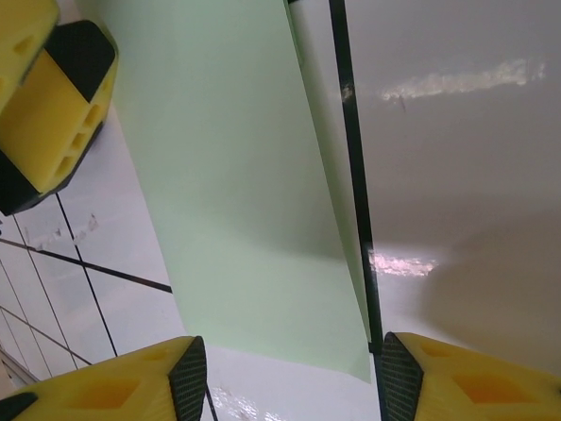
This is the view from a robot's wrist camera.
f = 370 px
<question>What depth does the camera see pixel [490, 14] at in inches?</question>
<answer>2.7 inches from the camera.</answer>
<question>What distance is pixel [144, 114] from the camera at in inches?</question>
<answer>Somewhere near 5.6 inches.</answer>
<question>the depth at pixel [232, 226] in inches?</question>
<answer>Roughly 5.3 inches.</answer>
